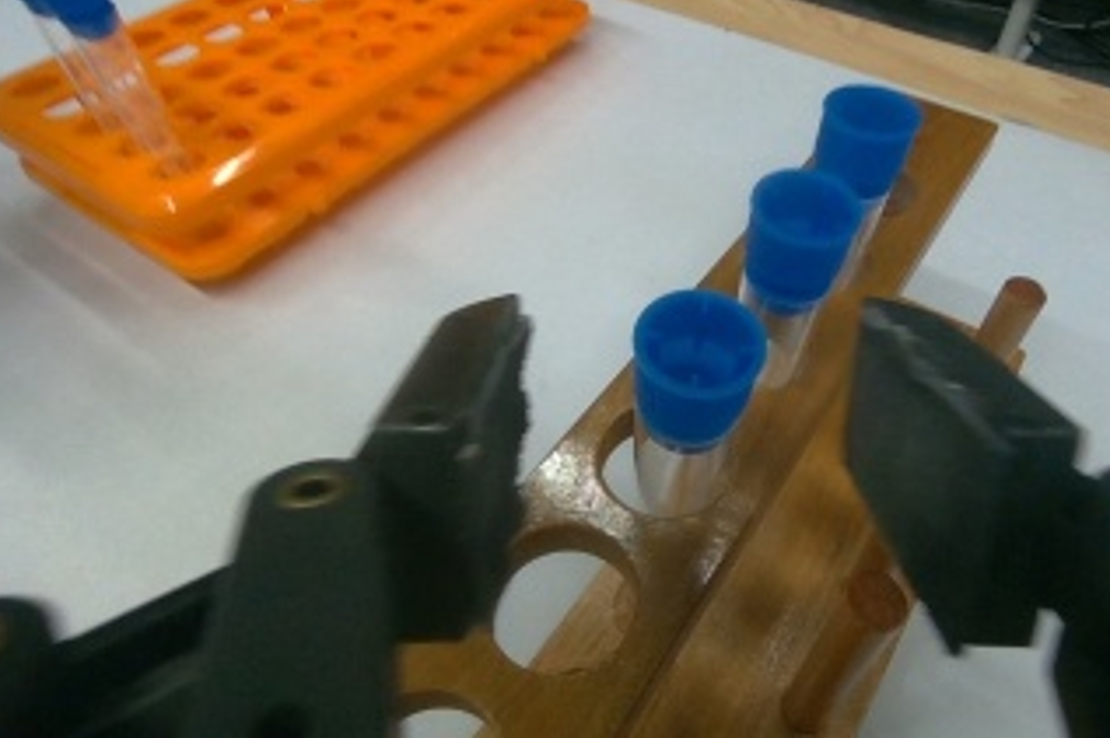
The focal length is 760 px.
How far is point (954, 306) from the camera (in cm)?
26.9
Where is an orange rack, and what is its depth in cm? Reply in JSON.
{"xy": [327, 61], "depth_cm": 29.7}
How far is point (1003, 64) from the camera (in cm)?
42.1
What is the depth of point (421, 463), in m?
0.072
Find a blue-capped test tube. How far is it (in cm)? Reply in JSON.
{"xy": [698, 334], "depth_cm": 9.9}
